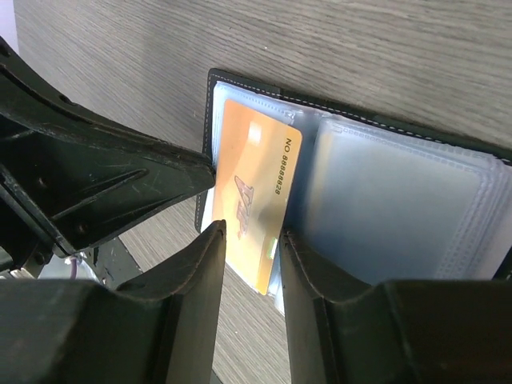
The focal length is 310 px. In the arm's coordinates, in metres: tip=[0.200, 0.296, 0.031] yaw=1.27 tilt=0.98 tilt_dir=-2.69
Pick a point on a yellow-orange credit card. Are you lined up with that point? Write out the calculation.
Yellow-orange credit card: at (260, 147)
Where the gripper would land if lowered straight down: (258, 227)
Error right in the picture ~ 0.002 m
Error up in the picture ~ 0.038 m
Picture right, in the arm's axes = (cos(yaw), sin(yaw)) = (cos(1.27), sin(1.27)) = (0.296, 0.955)
Picture up, in the arm's axes = (-sin(yaw), cos(yaw)) = (-0.955, 0.296)
Move = error right * picture right + error up * picture up = 0.002 * (0.296, 0.955) + 0.038 * (-0.955, 0.296) = (-0.036, 0.013) m
New position = tip + move = (0.200, 0.296) + (-0.036, 0.013) = (0.164, 0.309) m
Length of the move = sqrt((-0.036)**2 + 0.013**2) = 0.038 m
Lined up (within 0.02 m)? 0.038 >= 0.02, so no
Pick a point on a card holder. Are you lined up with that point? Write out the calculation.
Card holder: at (430, 138)
Where the gripper would land if lowered straight down: (258, 227)
Error right in the picture ~ 0.070 m
Error up in the picture ~ 0.046 m
Picture right, in the arm's axes = (cos(yaw), sin(yaw)) = (cos(1.27), sin(1.27)) = (0.296, 0.955)
Picture up, in the arm's axes = (-sin(yaw), cos(yaw)) = (-0.955, 0.296)
Move = error right * picture right + error up * picture up = 0.070 * (0.296, 0.955) + 0.046 * (-0.955, 0.296) = (-0.023, 0.080) m
New position = tip + move = (0.200, 0.296) + (-0.023, 0.080) = (0.177, 0.376) m
Length of the move = sqrt((-0.023)**2 + 0.080**2) = 0.083 m
Lined up (within 0.02 m)? 0.083 >= 0.02, so no
